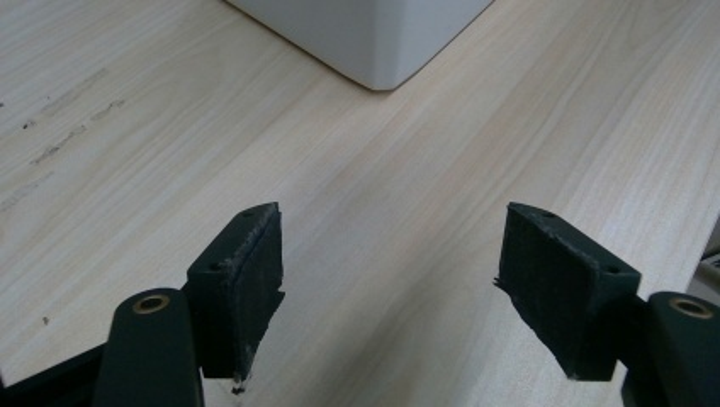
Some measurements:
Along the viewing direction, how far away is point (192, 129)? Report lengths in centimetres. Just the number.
18.6
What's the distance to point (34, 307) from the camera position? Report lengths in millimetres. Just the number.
150
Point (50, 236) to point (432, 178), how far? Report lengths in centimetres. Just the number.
17.4
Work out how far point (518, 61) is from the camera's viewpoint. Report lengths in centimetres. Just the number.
20.2
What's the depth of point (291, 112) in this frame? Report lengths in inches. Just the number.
7.5
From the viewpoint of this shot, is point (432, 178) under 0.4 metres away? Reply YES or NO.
YES
